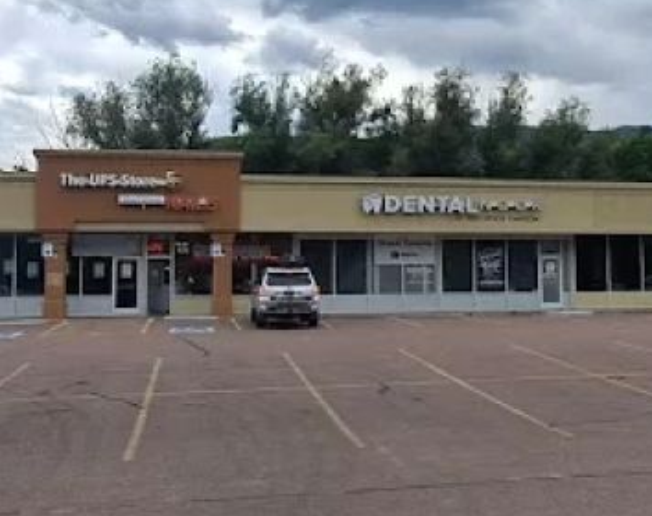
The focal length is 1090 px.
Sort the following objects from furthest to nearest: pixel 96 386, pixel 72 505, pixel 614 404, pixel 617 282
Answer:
pixel 617 282 → pixel 96 386 → pixel 614 404 → pixel 72 505

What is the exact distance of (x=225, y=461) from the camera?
37.2 ft

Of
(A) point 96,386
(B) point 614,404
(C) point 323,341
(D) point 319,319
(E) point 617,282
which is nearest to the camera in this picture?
(B) point 614,404

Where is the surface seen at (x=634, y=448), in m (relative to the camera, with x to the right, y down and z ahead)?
(3.32, 2.06, 11.59)

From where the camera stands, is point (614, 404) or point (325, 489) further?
point (614, 404)

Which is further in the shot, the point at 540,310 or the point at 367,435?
the point at 540,310

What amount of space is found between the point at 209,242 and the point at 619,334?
16253mm

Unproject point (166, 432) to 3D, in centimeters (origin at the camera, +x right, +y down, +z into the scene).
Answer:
(-188, 207, 1334)

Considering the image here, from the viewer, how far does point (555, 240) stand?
4192 centimetres

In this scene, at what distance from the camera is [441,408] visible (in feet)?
49.6

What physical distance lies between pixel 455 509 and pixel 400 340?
59.4 feet

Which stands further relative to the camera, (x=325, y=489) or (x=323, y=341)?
(x=323, y=341)

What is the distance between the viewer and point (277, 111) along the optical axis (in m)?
66.0

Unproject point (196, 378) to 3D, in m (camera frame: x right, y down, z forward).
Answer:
(-2.19, 2.05, 19.03)

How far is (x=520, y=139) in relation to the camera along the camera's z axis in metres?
62.3

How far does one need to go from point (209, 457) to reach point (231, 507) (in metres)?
2.43

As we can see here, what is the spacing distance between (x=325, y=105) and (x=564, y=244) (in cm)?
2571

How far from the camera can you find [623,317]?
36.2m

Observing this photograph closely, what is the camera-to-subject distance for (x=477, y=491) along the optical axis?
961 cm

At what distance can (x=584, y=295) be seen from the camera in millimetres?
41641

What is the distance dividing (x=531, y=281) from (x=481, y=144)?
22.7 m

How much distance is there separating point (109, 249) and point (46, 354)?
49.1ft

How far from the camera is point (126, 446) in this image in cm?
1237
